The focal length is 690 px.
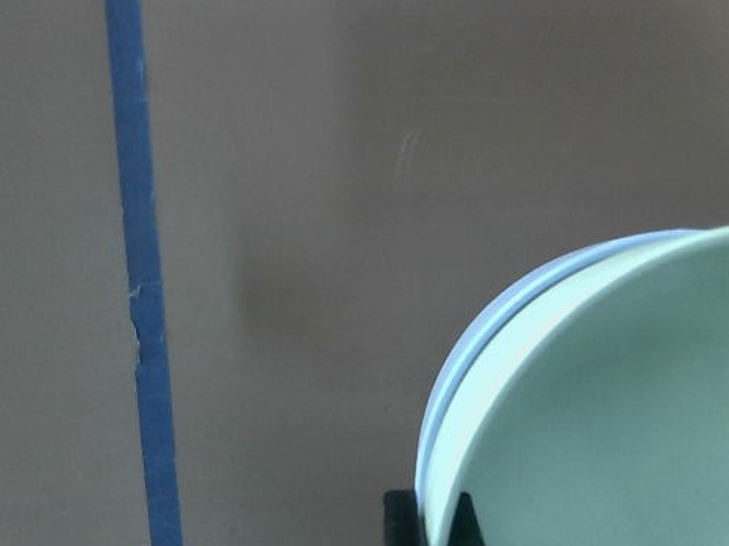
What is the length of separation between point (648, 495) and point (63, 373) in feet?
0.567

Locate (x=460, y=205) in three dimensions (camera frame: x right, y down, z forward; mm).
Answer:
(30, -21, 220)

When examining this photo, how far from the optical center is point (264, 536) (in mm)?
231

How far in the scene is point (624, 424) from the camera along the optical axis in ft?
0.569

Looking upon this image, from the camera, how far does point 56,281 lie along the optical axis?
0.693 ft

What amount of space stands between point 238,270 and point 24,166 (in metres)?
0.069

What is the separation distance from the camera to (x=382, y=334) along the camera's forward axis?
0.734 feet

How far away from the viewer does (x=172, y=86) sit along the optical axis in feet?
0.676

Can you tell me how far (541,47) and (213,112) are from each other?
0.102m

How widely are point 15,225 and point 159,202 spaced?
4.2 cm

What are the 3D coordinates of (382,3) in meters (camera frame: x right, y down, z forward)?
(0.005, -0.080, 0.208)

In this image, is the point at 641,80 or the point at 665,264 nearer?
the point at 665,264

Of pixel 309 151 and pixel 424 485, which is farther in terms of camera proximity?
pixel 309 151

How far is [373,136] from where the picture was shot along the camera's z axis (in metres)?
0.214

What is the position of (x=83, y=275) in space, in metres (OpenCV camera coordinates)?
(-0.085, 0.001, 0.212)

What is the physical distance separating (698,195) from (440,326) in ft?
0.313

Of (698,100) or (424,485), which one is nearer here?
(424,485)

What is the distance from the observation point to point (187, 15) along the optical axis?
0.203 m

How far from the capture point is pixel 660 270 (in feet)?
0.527

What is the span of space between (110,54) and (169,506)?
0.142 metres

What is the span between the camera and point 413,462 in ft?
0.760
